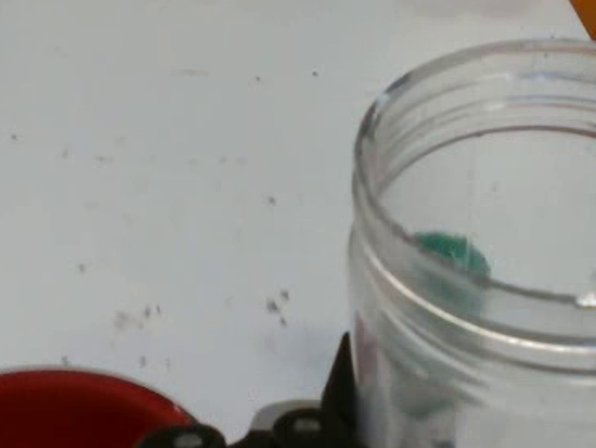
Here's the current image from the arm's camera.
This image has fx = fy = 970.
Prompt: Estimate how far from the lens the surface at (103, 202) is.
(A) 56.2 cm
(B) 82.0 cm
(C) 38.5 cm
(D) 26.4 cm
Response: A

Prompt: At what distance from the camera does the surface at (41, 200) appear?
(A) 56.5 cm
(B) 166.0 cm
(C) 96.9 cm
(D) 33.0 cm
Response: A

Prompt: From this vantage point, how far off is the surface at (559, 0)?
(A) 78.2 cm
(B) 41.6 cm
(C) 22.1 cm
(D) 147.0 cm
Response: A

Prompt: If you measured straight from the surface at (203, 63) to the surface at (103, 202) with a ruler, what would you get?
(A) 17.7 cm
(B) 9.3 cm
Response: A

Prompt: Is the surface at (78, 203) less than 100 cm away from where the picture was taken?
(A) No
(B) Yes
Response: B

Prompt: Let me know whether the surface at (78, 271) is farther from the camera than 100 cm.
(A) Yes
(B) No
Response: B

